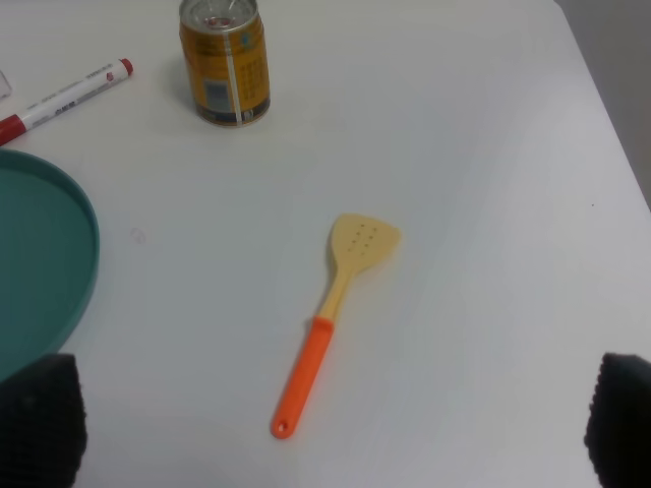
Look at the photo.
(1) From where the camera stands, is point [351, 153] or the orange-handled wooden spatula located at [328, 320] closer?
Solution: the orange-handled wooden spatula located at [328, 320]
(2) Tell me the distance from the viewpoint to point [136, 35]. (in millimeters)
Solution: 599 mm
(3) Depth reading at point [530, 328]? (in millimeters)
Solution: 409 mm
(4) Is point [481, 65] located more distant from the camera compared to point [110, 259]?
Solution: yes
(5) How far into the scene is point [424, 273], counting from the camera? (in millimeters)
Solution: 434 mm
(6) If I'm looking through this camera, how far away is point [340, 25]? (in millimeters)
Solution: 615 mm
